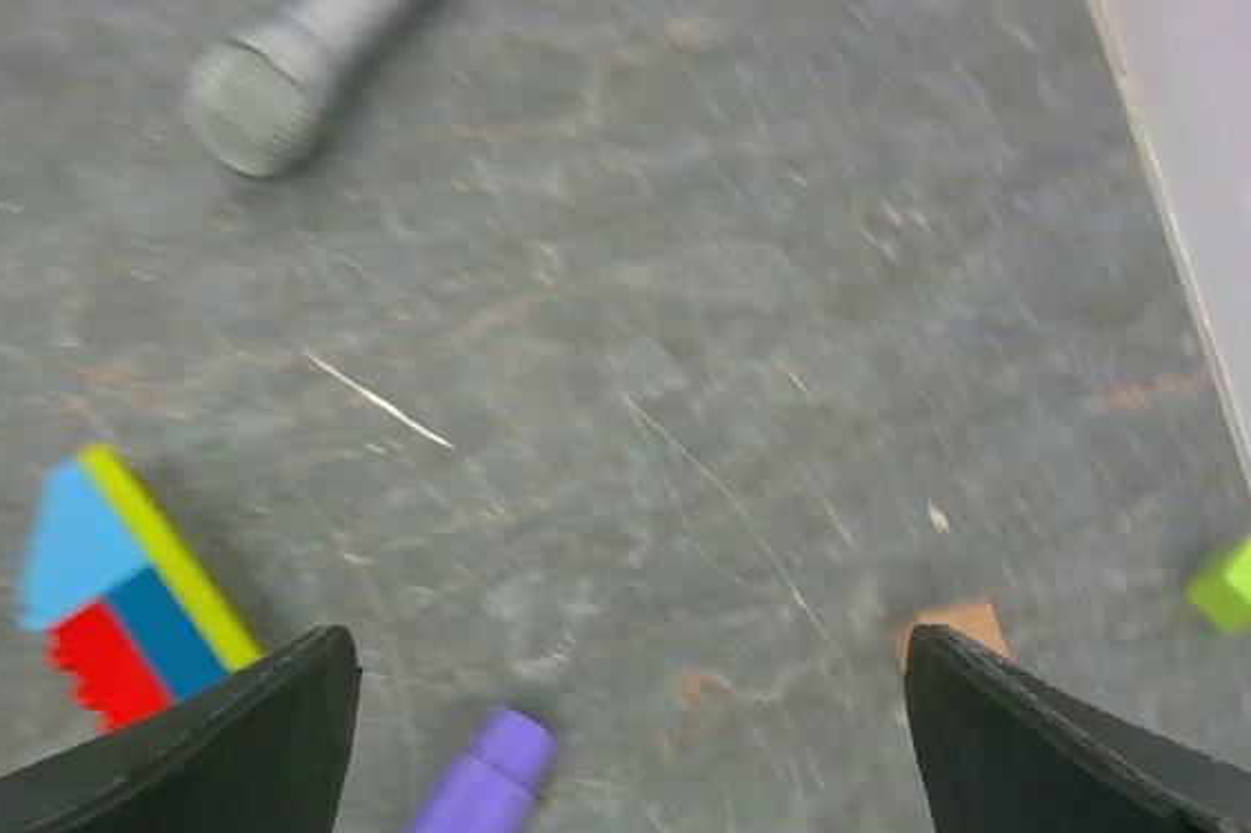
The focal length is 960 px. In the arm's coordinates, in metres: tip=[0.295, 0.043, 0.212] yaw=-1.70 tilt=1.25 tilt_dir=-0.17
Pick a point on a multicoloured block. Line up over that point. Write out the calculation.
Multicoloured block: pixel (118, 594)
Going straight down, the gripper lands at: (571, 784)
Offset right in the image: about -0.150 m
Offset up in the image: about 0.054 m
Image right, in the arm's axes = (cos(yaw), sin(yaw)) = (cos(-1.70), sin(-1.70)) = (-0.129, -0.992)
Image up, in the arm's axes = (-sin(yaw), cos(yaw)) = (0.992, -0.129)
Move = offset right * image right + offset up * image up = -0.150 * (-0.129, -0.992) + 0.054 * (0.992, -0.129) = (0.073, 0.142) m
Target = tip + move = (0.295, 0.043) + (0.073, 0.142) = (0.368, 0.185) m
Length of the move = sqrt(0.073^2 + 0.142^2) = 0.160 m
Already lined up (within 0.02 m)? 0.160 >= 0.02, so no
